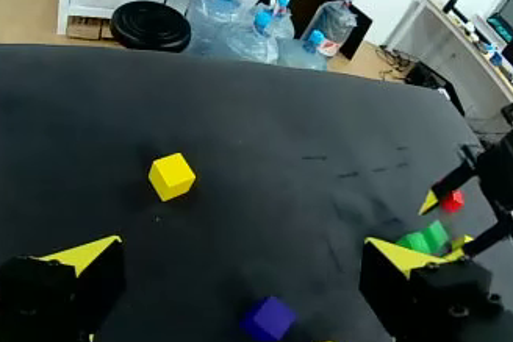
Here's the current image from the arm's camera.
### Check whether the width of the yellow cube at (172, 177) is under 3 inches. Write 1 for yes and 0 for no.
1

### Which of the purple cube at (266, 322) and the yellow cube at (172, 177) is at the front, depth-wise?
the purple cube

